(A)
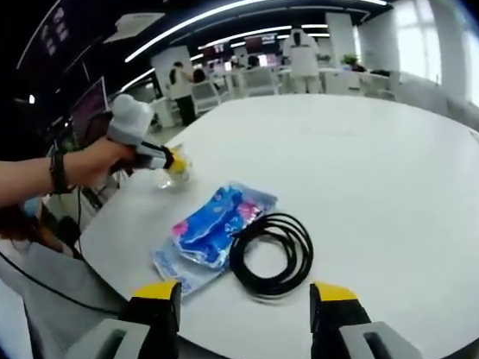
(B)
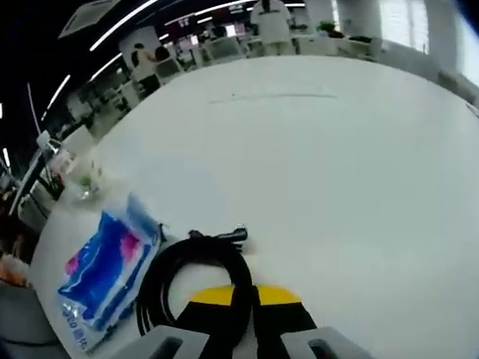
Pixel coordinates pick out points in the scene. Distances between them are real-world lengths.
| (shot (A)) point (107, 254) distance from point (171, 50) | 483.6 cm |
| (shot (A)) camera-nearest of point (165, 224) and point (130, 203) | Point (165, 224) |
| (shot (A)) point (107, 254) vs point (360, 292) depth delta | 14.5 cm |
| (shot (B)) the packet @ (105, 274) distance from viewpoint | 13.4 cm |
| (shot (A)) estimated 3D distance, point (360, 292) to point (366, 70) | 381.9 cm |
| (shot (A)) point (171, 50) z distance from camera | 346.8 cm |
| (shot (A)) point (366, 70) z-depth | 233.8 cm |
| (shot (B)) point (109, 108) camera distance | 333.5 cm |
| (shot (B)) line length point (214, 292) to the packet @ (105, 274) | 14.5 cm |
